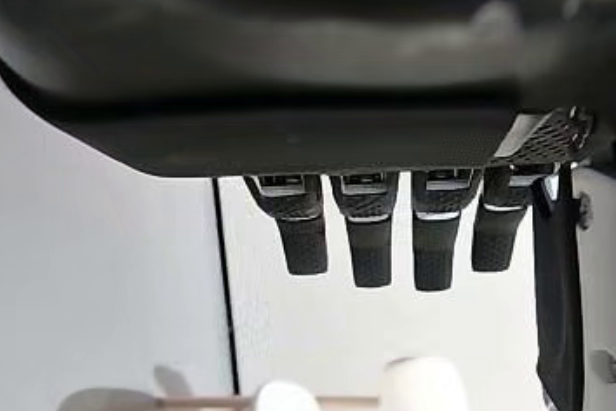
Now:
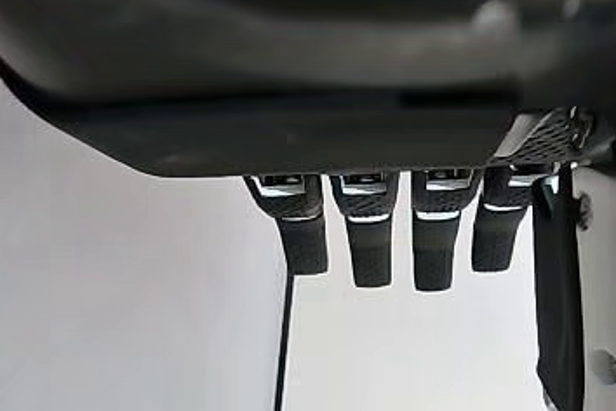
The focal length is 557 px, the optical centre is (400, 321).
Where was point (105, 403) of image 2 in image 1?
[31, 289]
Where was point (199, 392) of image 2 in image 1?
[136, 277]
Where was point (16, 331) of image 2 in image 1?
out of view
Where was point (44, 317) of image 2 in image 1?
out of view
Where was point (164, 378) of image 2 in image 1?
[93, 262]
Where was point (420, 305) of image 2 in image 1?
hidden
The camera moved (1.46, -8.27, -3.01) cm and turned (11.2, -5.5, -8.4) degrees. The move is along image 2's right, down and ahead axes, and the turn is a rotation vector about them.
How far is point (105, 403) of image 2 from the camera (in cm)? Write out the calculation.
Match in image 1: (31, 289)
Lens distortion: small
Corrected for the turn = (31, 289) rotated by (-11.2, 5.5, 8.4) degrees = (104, 350)
Parallax in y = 350 - 403 = -53 px
Pixels from centre = 350 - 321 = 29 px
Depth = (focal length × move down - pixels from centre × move ahead) / parallax = (557 × (-8.27) - 29 × (-3.01)) / (-53) = (-4606.39 - (-87.29)) / (-53) = -4519.1 / (-53) = 85.3 cm
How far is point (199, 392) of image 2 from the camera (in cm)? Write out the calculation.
Match in image 1: (136, 277)
Lens distortion: small
Corrected for the turn = (136, 277) rotated by (-11.2, 5.5, 8.4) degrees = (200, 353)
Parallax in y = 353 - 392 = -39 px
Pixels from centre = 353 - 321 = 32 px
Depth = (focal length × move down - pixels from centre × move ahead) / parallax = (557 × (-8.27) - 32 × (-3.01)) / (-39) = (-4606.39 - (-96.32)) / (-39) = -4510.07 / (-39) = 115.6 cm
